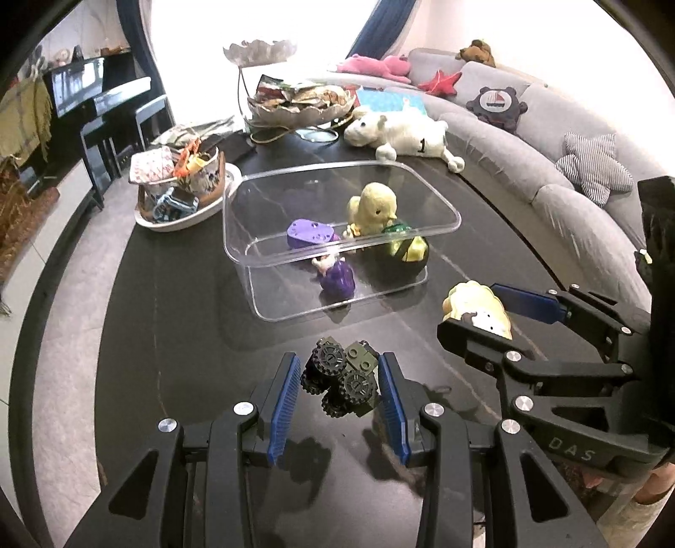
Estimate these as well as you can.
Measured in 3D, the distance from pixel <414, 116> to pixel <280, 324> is 581 mm.
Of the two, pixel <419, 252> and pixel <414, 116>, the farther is pixel <414, 116>.
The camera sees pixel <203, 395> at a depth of 209 mm.
